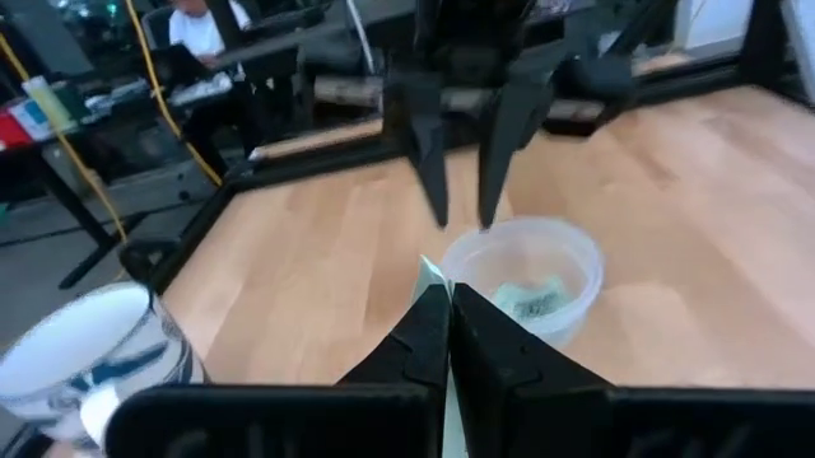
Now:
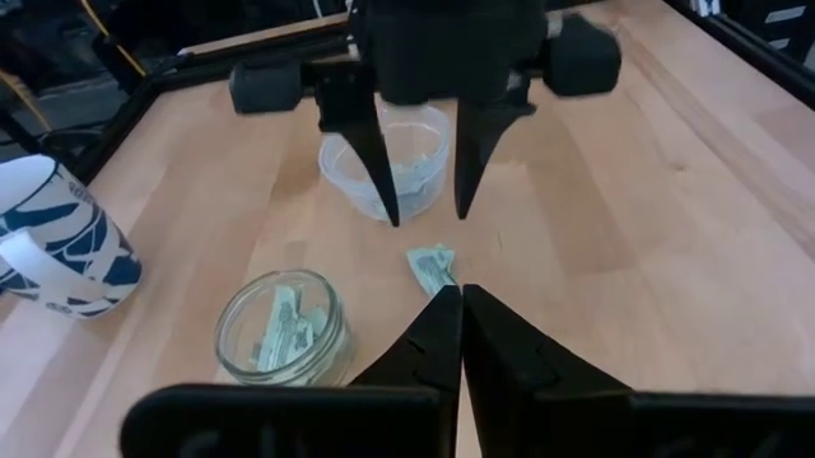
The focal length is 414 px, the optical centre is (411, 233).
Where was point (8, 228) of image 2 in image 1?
[93, 383]
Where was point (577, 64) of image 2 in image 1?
moved
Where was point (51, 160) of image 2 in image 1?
[145, 294]
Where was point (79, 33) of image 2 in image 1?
[152, 132]
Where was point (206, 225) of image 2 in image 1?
[293, 353]
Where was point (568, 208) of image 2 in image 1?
[756, 350]
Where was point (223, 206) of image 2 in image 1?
[311, 329]
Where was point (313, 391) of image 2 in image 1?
on the gripper
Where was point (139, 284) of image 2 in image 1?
hidden
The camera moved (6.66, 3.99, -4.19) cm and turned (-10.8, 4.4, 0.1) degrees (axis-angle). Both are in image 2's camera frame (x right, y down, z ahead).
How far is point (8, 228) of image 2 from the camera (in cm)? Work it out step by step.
Match in image 1: (93, 383)
Lens distortion: small
Corrected for the turn = (93, 383) rotated by (10.8, -4.4, -0.1) degrees = (57, 307)
Parallax in y = 307 - 228 = 79 px
Pixels from centre = 307 - 233 = 74 px
Depth = (focal length * move down - pixels from centre * move ahead) / parallax = (414 * 3.99 - 74 * (-4.19)) / 79 = (1651.86 - (-310.06)) / 79 = 1961.92 / 79 = 24.8 cm
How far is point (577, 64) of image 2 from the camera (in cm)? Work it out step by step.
Match in image 1: it moved, so can't triangulate
Estimated depth: about 19.1 cm
